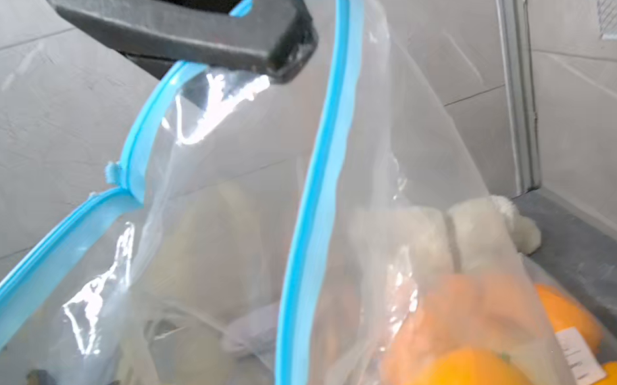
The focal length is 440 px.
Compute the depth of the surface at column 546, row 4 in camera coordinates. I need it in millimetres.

The camera is 633 millimetres from the surface at column 546, row 4.

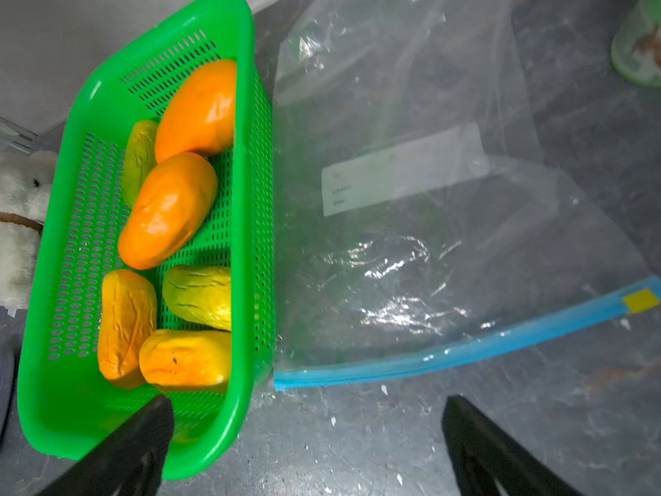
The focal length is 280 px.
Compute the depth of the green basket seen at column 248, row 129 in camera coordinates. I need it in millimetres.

The camera is 201 millimetres from the green basket seen at column 248, row 129.

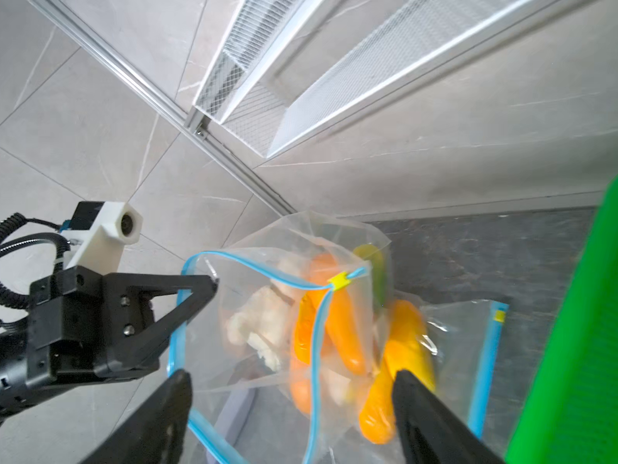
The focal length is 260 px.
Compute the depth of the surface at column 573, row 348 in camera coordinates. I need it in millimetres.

The camera is 221 millimetres from the surface at column 573, row 348.

